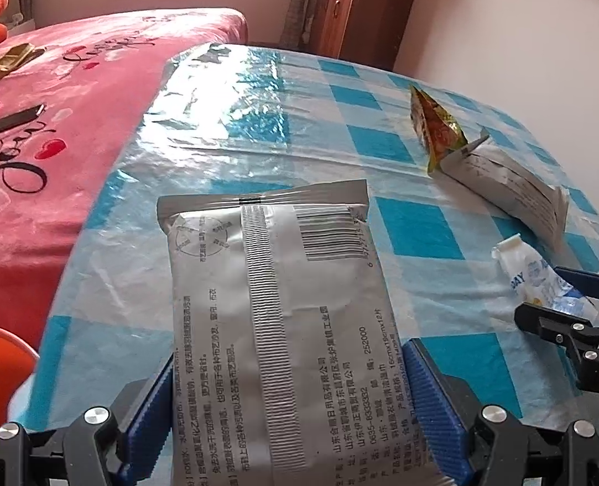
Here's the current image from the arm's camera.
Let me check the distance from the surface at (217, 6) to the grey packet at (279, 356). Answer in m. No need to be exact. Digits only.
2.77
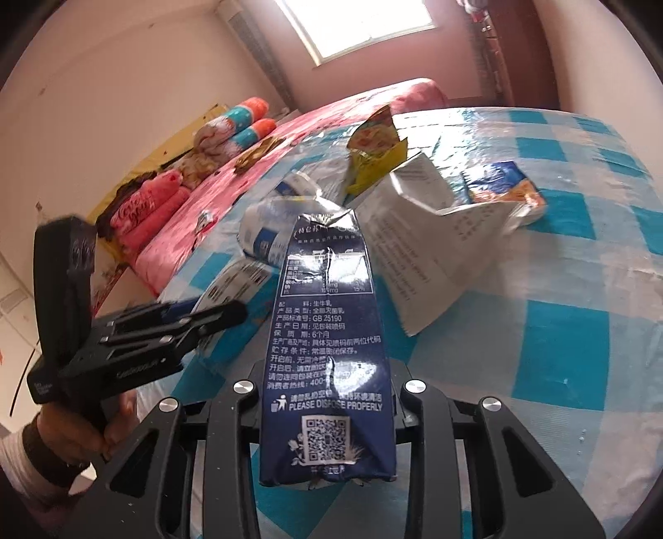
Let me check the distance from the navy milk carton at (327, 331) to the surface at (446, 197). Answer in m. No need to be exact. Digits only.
0.13
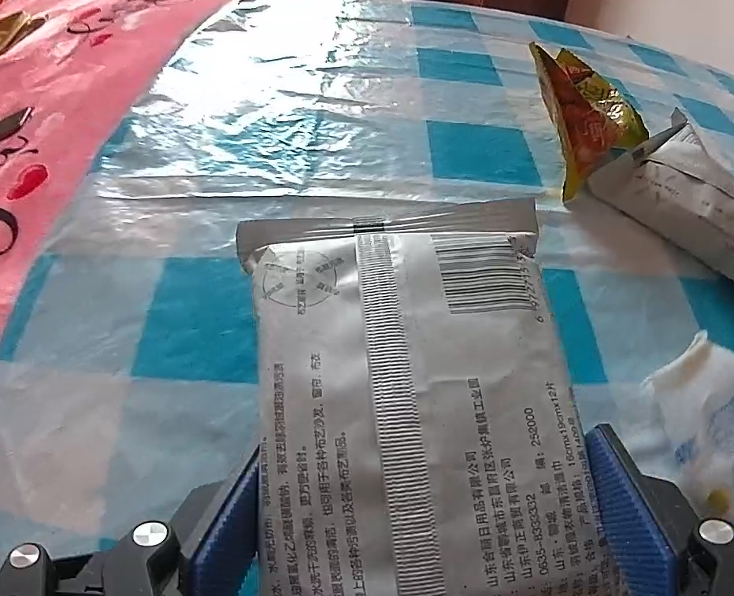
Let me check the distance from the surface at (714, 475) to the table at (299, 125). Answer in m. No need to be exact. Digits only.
0.25
